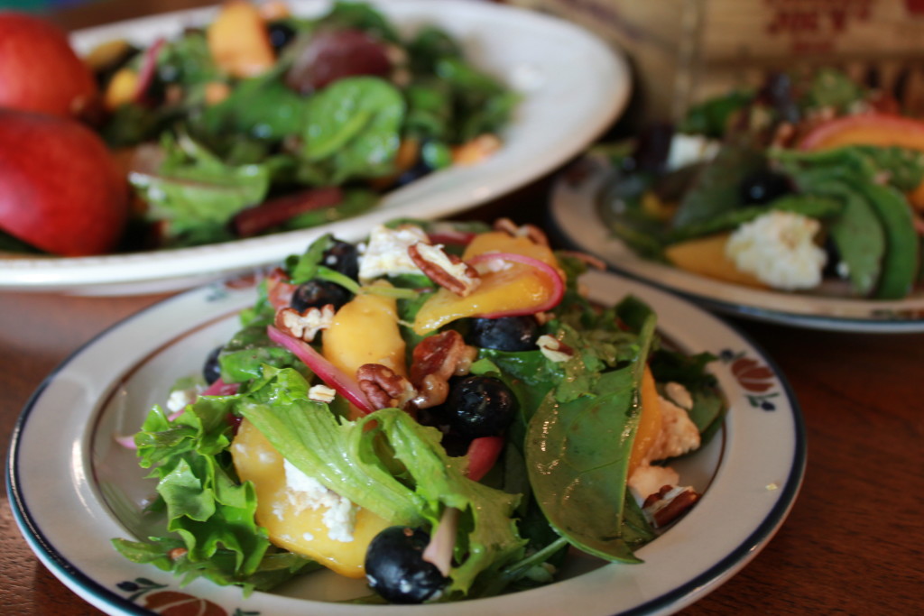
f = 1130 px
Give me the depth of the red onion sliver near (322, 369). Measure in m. It's roughly 0.280 m from the lens.
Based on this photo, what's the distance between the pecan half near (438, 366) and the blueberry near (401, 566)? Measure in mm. roughly 55 mm
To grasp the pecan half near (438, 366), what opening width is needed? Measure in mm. Approximately 13 mm.
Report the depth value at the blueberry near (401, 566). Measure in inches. It's roughly 9.7 in from the lens.
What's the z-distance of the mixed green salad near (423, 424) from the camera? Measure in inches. About 10.9 in.
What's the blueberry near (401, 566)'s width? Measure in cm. About 1.6 cm.
